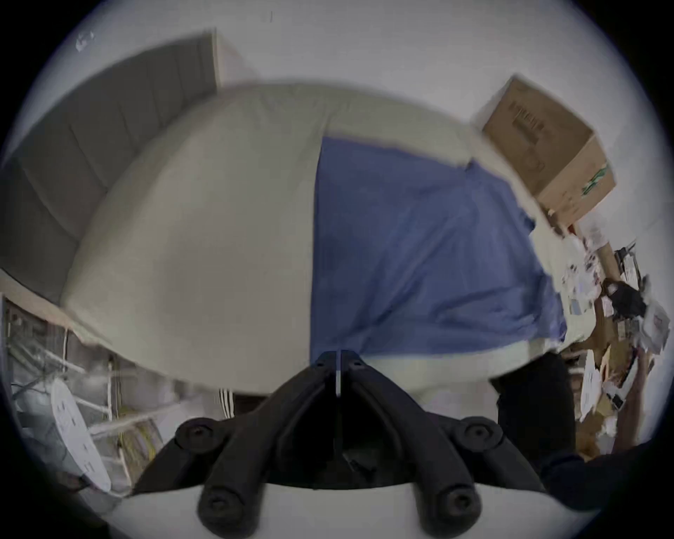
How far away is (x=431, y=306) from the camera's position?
261 mm

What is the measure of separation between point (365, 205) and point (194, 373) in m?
0.359

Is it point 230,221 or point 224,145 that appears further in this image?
point 224,145

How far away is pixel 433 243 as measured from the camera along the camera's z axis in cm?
31.2

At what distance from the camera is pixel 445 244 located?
12.46 inches

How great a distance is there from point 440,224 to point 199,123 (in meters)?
0.759

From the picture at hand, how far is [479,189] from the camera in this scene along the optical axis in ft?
1.399

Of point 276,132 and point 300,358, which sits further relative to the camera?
point 276,132

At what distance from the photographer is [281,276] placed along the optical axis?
0.256 m

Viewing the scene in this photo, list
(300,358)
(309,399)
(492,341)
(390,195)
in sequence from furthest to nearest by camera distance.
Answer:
(390,195)
(492,341)
(300,358)
(309,399)

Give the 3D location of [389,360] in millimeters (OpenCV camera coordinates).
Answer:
(66, 113, 229)

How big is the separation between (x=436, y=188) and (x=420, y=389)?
0.396m

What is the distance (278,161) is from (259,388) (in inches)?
15.43

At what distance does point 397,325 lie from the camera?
245mm

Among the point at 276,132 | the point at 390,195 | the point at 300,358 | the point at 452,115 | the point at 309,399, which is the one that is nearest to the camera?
the point at 309,399

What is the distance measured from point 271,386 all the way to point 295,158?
0.400 meters

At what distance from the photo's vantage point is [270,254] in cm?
26.6

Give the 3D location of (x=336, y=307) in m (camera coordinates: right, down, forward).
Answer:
(-0.001, 0.046, 0.248)

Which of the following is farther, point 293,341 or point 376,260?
point 376,260

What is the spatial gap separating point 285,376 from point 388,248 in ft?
0.737

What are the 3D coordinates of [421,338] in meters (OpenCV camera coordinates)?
(0.112, 0.090, 0.243)

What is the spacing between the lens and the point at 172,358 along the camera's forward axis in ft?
0.612

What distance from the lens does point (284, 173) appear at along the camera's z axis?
340 millimetres
